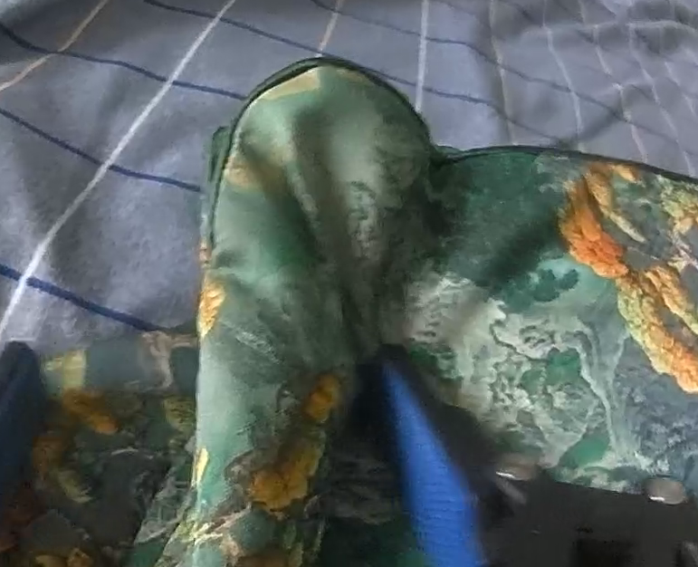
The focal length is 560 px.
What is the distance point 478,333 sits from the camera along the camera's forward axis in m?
0.12

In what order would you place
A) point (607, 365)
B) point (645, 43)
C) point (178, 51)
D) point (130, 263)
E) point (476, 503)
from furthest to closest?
1. point (645, 43)
2. point (178, 51)
3. point (130, 263)
4. point (607, 365)
5. point (476, 503)

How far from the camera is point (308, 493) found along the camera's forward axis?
87 mm

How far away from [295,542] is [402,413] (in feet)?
0.10

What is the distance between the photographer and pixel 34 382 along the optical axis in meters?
0.10

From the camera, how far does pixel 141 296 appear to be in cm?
14.3

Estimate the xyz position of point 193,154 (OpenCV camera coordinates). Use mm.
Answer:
(-52, -43, 179)

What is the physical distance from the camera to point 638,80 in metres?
0.37

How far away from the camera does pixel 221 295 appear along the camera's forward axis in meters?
0.10

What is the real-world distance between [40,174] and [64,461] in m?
0.10

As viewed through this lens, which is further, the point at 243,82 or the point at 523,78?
the point at 523,78

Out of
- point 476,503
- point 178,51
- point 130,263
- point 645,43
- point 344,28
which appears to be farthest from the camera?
point 645,43

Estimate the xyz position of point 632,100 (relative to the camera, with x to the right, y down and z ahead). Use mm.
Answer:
(207, -117, 344)

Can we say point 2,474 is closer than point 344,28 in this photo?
Yes

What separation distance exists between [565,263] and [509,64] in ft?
0.72

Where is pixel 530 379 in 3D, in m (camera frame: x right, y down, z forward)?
(0.040, 0.021, 0.115)

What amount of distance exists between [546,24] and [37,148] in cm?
36.6

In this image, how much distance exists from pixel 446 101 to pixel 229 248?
188mm

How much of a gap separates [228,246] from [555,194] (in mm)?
83

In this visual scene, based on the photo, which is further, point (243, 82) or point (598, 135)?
point (598, 135)

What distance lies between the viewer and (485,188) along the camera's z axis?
0.432 ft

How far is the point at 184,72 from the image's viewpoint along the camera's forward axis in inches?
7.87

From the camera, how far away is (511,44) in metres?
0.33
